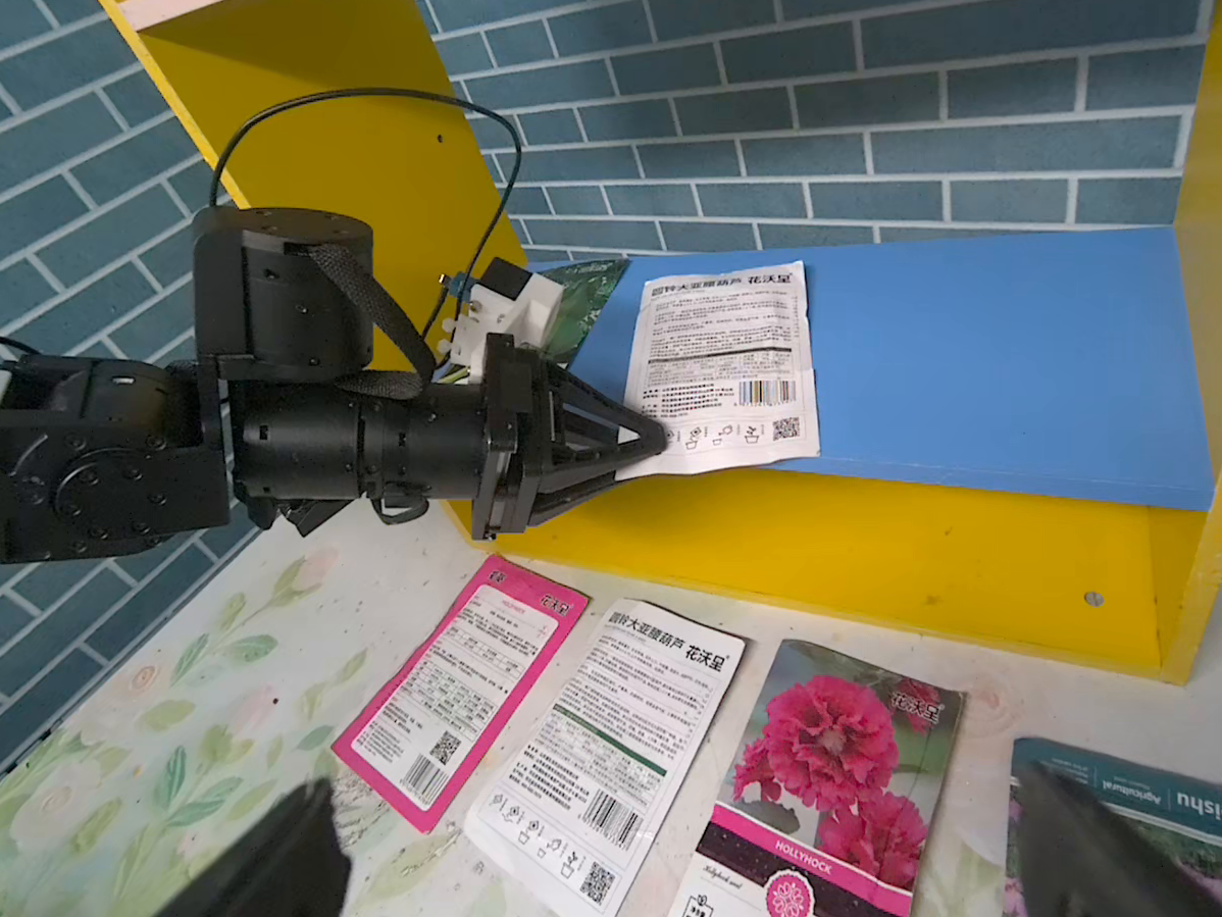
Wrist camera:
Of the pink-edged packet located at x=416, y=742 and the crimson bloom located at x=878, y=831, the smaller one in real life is the crimson bloom.
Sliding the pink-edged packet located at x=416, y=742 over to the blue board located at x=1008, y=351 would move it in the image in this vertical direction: up.
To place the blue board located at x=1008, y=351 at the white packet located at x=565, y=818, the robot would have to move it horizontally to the left in the image.
